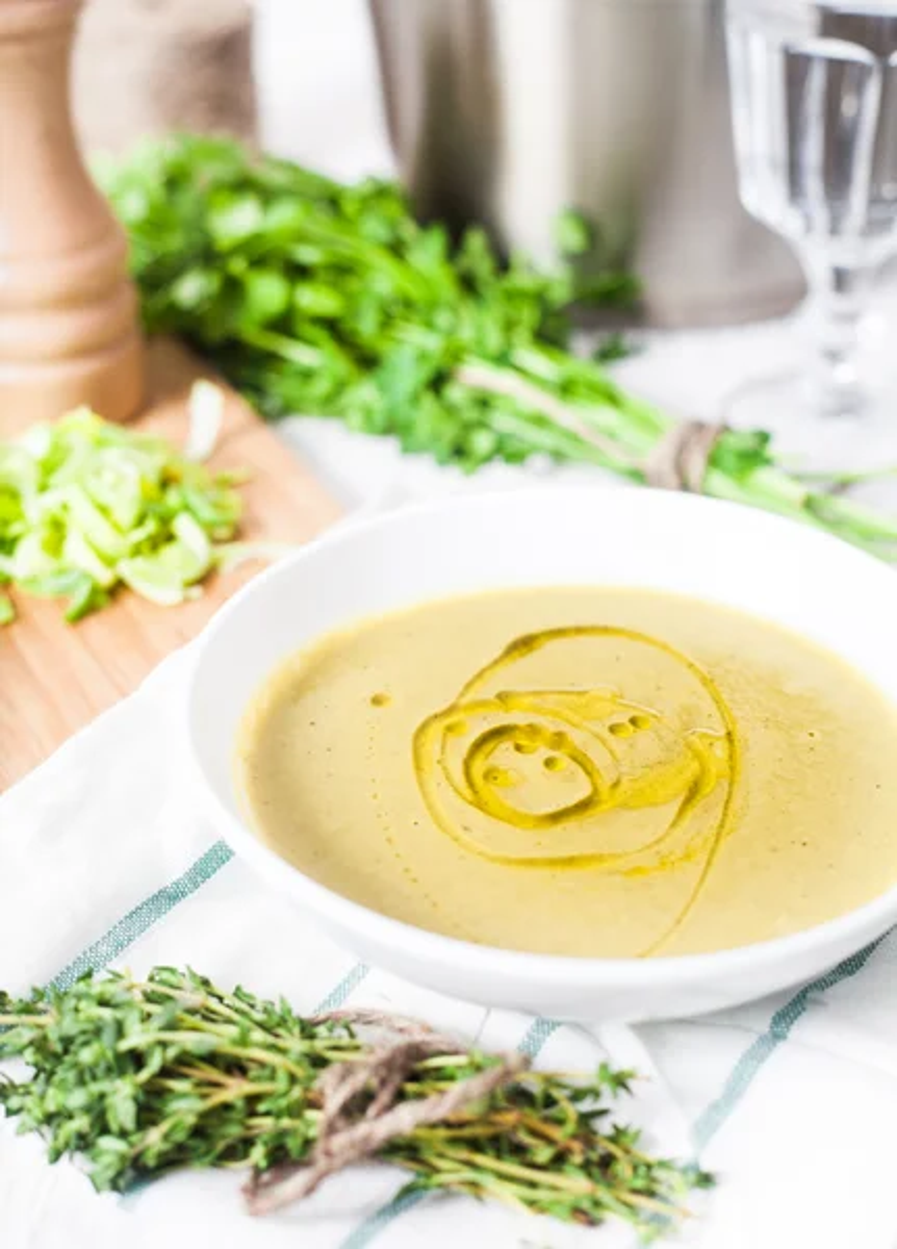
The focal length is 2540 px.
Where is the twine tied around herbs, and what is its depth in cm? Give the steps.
Location: (379, 1106)
Opposite edges: (246, 1197), (456, 1043)
Span in the image = sqrt((456 - 246)^2 + (1197 - 1043)^2) = 260 px
Physical span: about 6.3 cm
Depth = focal length * physical span / span in the image = 2540 * 6.3 / 260 = 61.5 cm
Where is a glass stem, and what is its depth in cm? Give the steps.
Location: (837, 334)
Opposite edges: (835, 265), (839, 415)
Span in the image = sqrt((839 - 835)^2 + (415 - 265)^2) = 150 px
Physical span: about 5.7 cm
Depth = focal length * physical span / span in the image = 2540 * 5.7 / 150 = 96.5 cm
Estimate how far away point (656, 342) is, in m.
1.022
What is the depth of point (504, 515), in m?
0.782
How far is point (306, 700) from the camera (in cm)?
73.4
